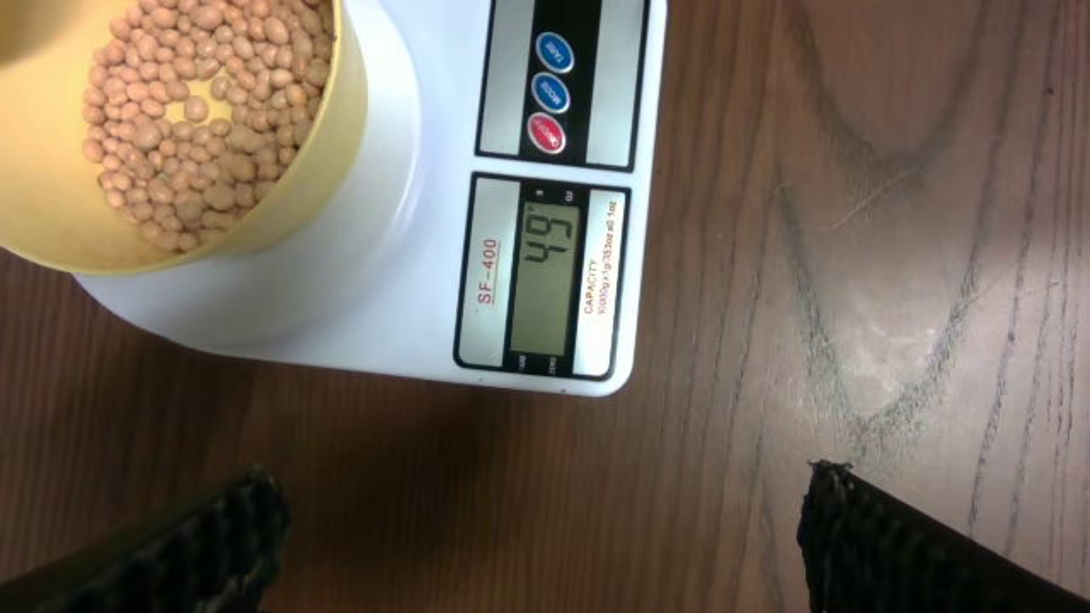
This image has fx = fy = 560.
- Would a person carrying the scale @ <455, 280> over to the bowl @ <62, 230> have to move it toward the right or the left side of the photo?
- Left.
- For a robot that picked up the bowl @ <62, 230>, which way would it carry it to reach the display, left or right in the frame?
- Right.
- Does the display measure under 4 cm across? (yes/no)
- Yes.
